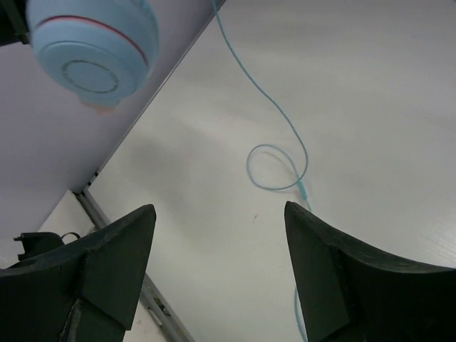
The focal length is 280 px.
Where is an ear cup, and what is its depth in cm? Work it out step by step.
Pixel: (95, 46)
Endpoints: (34, 53), (157, 53)
Apparent span = 157 − 34 = 123 px
Actual span ≈ 7.7 cm
Distance from the camera = focal length × actual span / apparent span = 280 × 7.7 / 123 = 17.5 cm
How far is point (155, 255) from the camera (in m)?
0.48
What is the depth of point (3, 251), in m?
0.41
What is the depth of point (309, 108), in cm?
44.2
